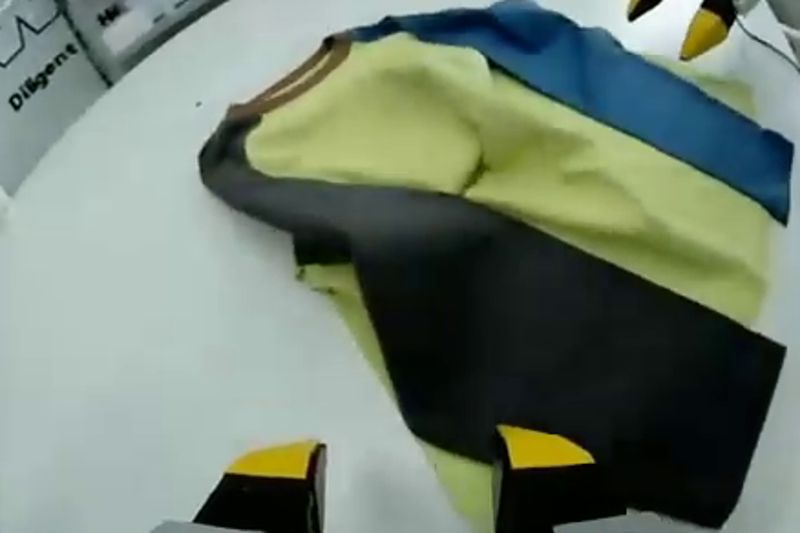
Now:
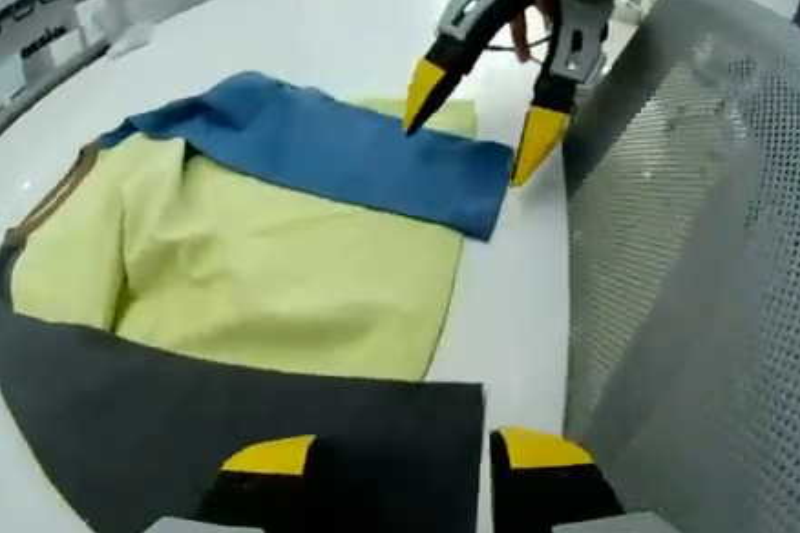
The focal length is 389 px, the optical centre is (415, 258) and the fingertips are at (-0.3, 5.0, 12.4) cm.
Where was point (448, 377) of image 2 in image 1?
[771, 335]
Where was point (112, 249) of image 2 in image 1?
[456, 124]
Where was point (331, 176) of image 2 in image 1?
[654, 127]
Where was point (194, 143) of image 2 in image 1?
[489, 54]
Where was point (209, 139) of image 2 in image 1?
[504, 54]
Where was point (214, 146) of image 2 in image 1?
[513, 63]
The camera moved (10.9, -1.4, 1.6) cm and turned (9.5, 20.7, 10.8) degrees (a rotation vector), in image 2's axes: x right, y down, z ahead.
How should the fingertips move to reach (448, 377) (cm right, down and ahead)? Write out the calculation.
Match in image 1: (771, 335)
Lens distortion: too large to triangulate
Estimated depth ≈ 15.4 cm
Right of the camera ≈ 1.3 cm
Down from the camera ≈ 4.9 cm
From the fingertips = (right, down, depth) − fingertips = (1.3, 4.9, 15.4) − (-0.3, 5.0, 12.4) = (1.6, -0.1, 3.0) cm
Is that point where the fingertips would close? no
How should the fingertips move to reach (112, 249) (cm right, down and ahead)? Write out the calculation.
Match in image 1: (456, 124)
Lens distortion: too large to triangulate
Estimated depth ≈ 17.4 cm
Right of the camera ≈ -17.5 cm
Down from the camera ≈ -0.5 cm
From the fingertips = (right, down, depth) − fingertips = (-17.5, -0.5, 17.4) − (-0.3, 5.0, 12.4) = (-17.2, -5.5, 5.0) cm
Is that point where the fingertips would close? no
